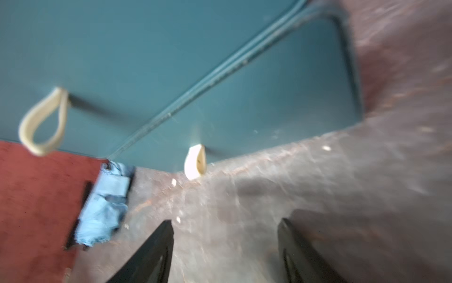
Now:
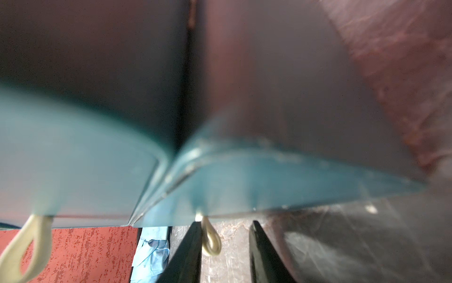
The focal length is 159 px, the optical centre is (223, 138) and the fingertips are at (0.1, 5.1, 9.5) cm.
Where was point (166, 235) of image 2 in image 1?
[124, 191]
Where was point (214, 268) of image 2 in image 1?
[186, 209]
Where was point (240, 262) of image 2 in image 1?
[215, 199]
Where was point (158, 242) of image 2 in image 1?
[115, 197]
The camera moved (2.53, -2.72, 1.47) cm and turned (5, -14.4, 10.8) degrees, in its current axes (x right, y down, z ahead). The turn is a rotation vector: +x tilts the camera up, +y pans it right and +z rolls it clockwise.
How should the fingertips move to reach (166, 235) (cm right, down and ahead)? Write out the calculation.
Match in image 1: (124, 191)
Lens distortion: small, but non-square pixels can throw off triangulation
Depth ≈ 29.4 cm
Right of the camera ≈ -10.6 cm
Down from the camera ≈ 16.7 cm
From the fingertips = (right, down, depth) − fingertips = (-10.6, 16.7, 29.4) − (0.1, 5.1, 9.5) = (-10.7, 11.6, 19.9) cm
Would closing now pinch that exact spot? no
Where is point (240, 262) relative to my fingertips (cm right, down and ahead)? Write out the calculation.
Match in image 1: (215, 199)
Lens distortion: small
Corrected for the turn = (215, 199) rotated by (-5, 14.4, -10.8) degrees = (270, 214)
Parallax in y = 214 − 262 = -48 px
Pixels from centre = 214 − 138 = 76 px
Depth = (focal length × move down − pixels from centre × move ahead) ÷ parallax = (159 × (-2.72) − 76 × 1.47) ÷ (-48) = (-432.48 − 111.72) ÷ (-48) = -544.2 ÷ (-48) = 11.3 cm
Right of the camera ≈ 1.2 cm
Down from the camera ≈ 8.2 cm
From the fingertips = (right, down, depth) − fingertips = (1.2, 8.2, 11.3) − (0.1, 5.1, 9.5) = (1.1, 3.1, 1.8) cm
Would closing now pinch that exact spot? no
